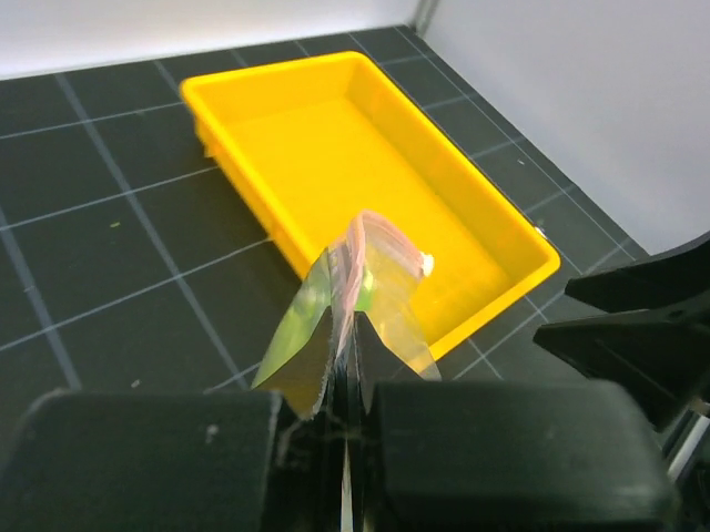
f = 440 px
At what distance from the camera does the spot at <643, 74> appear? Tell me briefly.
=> Looks like 57.8 cm.
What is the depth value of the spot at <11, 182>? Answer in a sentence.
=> It's roughly 39.1 cm from the lens.
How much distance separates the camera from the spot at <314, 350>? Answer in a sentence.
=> The camera is 10.8 cm from the spot at <314, 350>.
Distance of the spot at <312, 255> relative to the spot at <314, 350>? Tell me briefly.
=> approx 26.2 cm
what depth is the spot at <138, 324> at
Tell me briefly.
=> Roughly 35.6 cm.
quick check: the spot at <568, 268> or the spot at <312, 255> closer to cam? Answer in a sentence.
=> The nearer one is the spot at <312, 255>.
